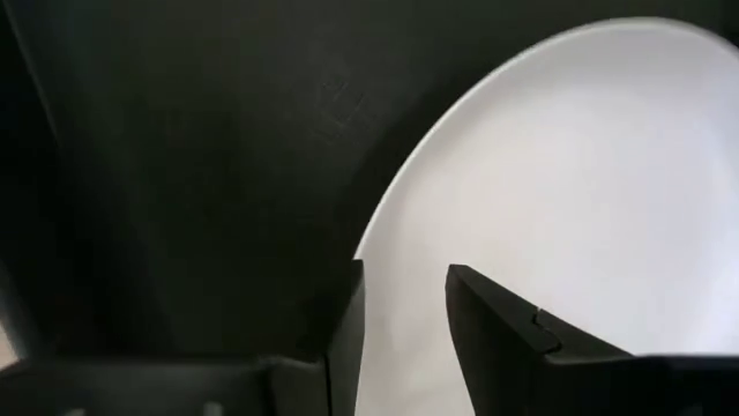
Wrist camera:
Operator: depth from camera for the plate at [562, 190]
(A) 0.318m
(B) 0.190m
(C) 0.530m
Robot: B
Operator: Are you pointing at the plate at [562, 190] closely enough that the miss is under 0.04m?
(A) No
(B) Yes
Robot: A
